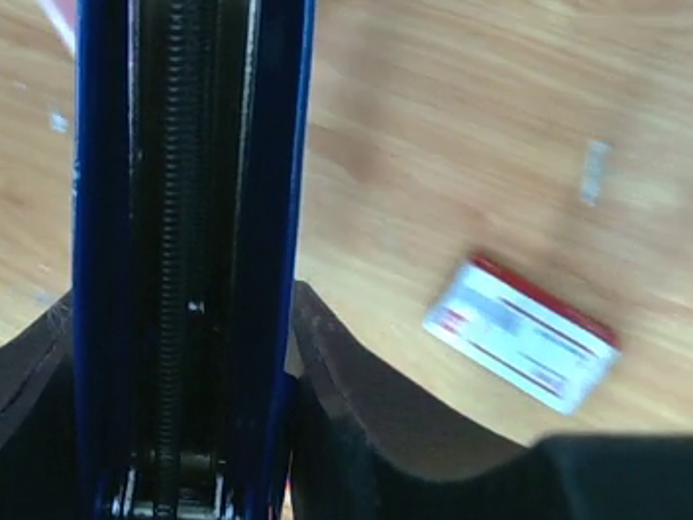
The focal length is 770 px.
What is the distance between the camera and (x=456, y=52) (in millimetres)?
313

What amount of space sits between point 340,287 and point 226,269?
27.1 cm

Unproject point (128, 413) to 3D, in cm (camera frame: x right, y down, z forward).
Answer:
(-2.9, 2.1, 10.1)

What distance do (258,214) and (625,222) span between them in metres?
0.260

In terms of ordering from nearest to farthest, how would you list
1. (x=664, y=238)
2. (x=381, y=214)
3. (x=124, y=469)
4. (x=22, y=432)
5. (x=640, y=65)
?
(x=22, y=432) → (x=124, y=469) → (x=640, y=65) → (x=664, y=238) → (x=381, y=214)

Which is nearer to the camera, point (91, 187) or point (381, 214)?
point (91, 187)

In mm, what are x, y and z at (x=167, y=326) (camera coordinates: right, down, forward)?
(-23, 9, 96)

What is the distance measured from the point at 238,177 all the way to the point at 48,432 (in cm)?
3.8

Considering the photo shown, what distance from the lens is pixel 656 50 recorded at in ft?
0.967

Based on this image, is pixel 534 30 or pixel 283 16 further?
pixel 534 30

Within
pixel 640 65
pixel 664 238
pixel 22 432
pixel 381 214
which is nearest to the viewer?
pixel 22 432

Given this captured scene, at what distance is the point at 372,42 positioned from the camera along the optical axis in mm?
319

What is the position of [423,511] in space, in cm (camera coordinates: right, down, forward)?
(0.4, 1.5, 4.7)

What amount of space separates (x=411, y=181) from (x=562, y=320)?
8.3cm

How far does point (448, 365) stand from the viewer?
1.200ft

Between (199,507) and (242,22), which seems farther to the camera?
(199,507)

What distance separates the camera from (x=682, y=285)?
1.066 feet

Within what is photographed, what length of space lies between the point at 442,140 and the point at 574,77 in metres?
0.056

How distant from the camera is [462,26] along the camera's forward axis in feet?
1.012

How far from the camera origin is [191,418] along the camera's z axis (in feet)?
0.337

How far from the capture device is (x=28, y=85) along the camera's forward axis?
0.372 m

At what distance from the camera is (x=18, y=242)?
41.0cm

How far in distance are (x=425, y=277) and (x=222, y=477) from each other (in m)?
0.254
